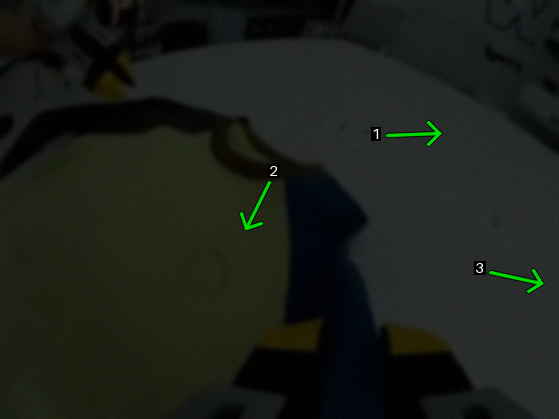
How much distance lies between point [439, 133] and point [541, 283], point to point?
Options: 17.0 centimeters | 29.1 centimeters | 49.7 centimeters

29.1 centimeters

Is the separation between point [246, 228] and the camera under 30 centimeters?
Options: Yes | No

Yes

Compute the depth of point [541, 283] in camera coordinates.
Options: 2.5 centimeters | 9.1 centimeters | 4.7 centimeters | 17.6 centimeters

17.6 centimeters

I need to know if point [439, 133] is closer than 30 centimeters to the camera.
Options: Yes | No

No

